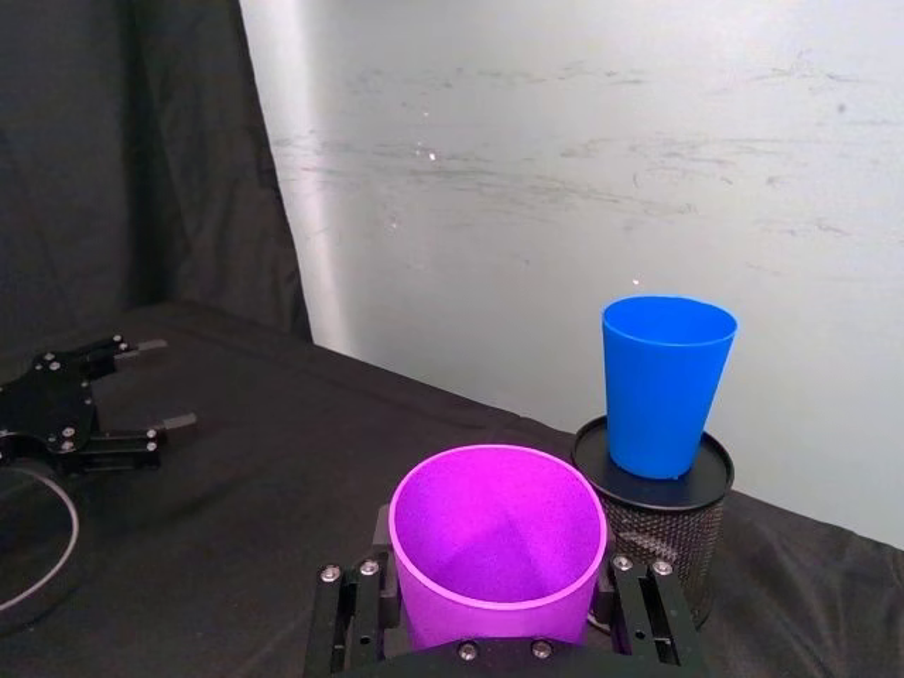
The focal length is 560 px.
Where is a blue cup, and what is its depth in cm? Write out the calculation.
Pixel: (647, 415)
Endpoints: (670, 297), (670, 478)
Span in the image = 478 - 297 = 181 px
Physical span: about 9.5 cm
Depth = focal length * physical span / span in the image = 560 * 9.5 / 181 = 29.4 cm
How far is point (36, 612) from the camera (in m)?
0.338
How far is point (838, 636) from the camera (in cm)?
30.6
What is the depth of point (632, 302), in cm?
29.6
